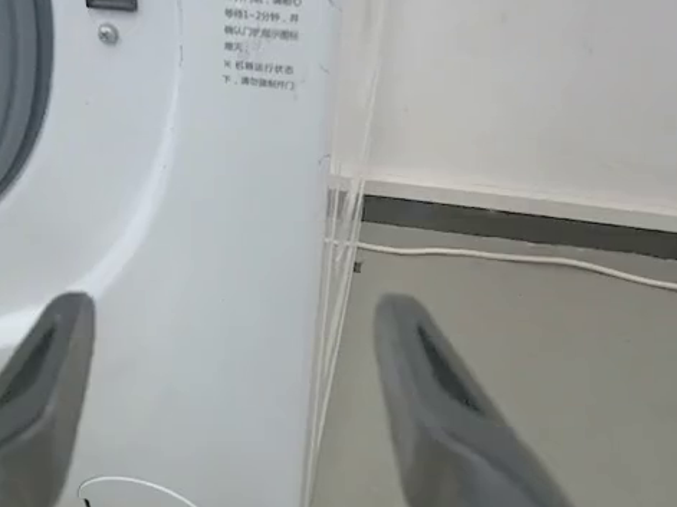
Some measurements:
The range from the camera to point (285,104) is 286 millimeters.
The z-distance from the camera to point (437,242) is 939 millimeters.
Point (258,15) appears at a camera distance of 265 millimeters.
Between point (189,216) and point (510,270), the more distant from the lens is point (510,270).
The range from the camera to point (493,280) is 893 millimeters.
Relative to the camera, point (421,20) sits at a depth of 800 millimeters.
